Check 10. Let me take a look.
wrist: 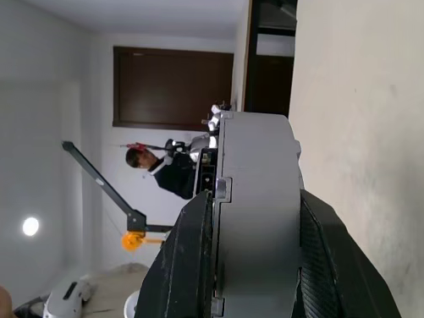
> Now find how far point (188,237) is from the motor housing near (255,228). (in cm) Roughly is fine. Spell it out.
two centimetres
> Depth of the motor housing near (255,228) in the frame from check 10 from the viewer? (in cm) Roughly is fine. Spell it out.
nine centimetres
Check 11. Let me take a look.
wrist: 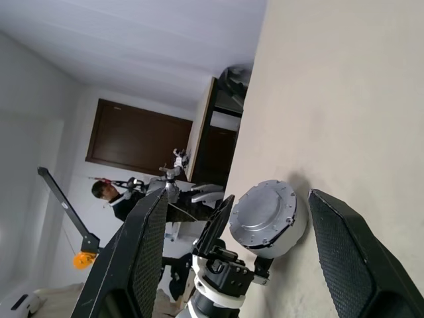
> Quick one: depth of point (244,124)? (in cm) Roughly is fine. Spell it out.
sixty-seven centimetres
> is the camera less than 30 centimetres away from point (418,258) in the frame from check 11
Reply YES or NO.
YES
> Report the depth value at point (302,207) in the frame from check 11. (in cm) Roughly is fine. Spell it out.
twenty-eight centimetres
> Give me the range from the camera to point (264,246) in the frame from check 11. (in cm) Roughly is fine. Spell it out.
twenty-eight centimetres
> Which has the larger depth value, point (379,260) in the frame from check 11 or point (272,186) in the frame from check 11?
point (272,186) in the frame from check 11
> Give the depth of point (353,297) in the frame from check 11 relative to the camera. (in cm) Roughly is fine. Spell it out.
seven centimetres
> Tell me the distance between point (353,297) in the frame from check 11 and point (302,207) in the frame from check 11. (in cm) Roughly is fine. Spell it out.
twenty-two centimetres
